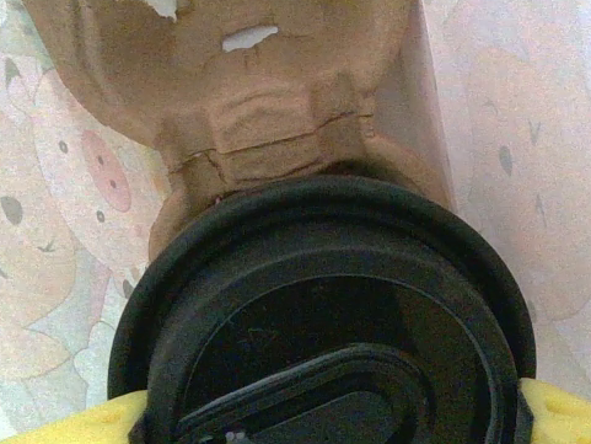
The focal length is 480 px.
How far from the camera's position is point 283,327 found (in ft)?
0.279

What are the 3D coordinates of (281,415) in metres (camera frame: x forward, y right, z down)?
(0.087, -0.002, 0.035)

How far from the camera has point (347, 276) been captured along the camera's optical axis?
0.080 m

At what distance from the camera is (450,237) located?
0.094 meters

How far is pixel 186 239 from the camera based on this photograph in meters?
0.092

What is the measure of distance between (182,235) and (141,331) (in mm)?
22

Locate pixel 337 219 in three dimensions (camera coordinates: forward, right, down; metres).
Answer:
(0.091, 0.008, 0.000)

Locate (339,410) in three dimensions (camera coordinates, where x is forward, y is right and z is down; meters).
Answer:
(0.088, 0.008, 0.035)

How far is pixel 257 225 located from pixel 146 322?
30 millimetres

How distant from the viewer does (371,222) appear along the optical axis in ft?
0.301

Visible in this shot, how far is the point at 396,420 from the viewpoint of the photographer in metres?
0.090

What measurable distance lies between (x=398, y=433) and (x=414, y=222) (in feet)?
0.135

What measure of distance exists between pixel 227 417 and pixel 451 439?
0.143 feet

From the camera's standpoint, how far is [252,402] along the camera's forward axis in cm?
8.5

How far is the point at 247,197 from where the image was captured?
0.091m

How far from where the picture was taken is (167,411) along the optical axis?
0.083 m

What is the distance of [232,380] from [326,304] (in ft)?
0.072

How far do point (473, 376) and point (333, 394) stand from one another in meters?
0.027
